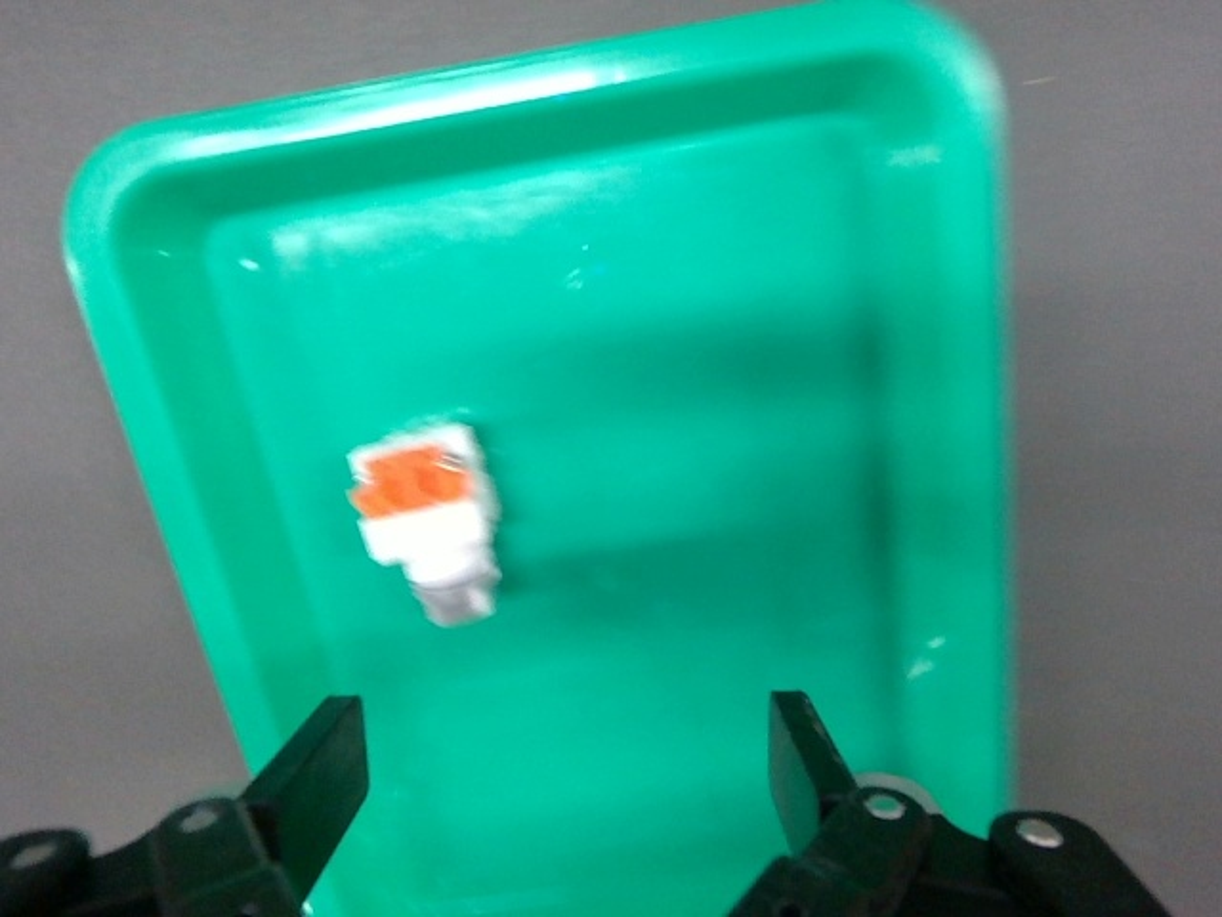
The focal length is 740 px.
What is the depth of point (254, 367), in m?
0.246
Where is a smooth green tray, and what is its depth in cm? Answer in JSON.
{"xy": [690, 262], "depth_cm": 23.8}
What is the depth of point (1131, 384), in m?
0.252
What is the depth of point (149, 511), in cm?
26.1
